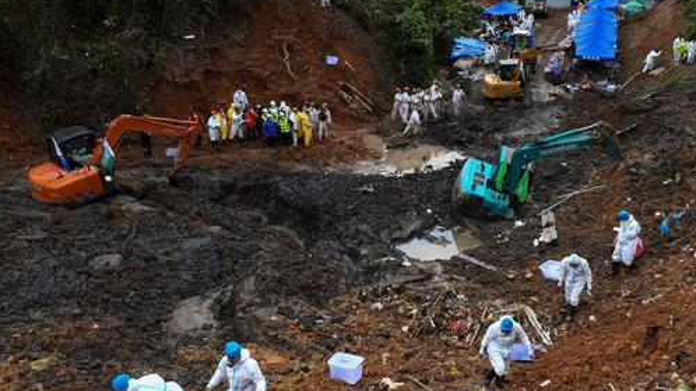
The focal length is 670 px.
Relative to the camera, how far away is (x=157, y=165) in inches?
672

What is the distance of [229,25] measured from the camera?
22.9 m

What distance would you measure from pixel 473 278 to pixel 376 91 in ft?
43.5

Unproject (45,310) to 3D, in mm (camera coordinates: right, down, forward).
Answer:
(-4594, 1759, 10385)

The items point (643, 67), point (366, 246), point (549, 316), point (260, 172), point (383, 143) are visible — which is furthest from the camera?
point (643, 67)

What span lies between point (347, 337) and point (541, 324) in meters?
2.99

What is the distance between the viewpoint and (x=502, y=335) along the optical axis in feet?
26.5

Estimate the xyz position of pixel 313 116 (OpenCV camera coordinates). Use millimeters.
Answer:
(-992, -2315, 19699)

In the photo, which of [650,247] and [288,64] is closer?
[650,247]

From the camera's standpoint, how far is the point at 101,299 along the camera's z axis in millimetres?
10761

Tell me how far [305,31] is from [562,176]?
11.9 metres

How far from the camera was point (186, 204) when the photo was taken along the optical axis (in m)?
14.5

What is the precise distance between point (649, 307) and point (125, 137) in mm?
14524

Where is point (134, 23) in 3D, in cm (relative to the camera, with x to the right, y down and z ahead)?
(-651, -529, 2097)

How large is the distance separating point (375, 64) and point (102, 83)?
1006cm

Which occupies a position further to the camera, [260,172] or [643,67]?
[643,67]

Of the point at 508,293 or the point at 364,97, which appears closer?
the point at 508,293

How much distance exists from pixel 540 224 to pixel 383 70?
13019mm

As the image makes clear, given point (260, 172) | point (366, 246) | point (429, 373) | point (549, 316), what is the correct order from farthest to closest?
point (260, 172), point (366, 246), point (549, 316), point (429, 373)

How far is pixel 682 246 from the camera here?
11.0m

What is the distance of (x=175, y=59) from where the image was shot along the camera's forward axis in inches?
831

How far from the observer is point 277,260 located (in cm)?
1215

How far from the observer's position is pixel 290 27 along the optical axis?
24027mm
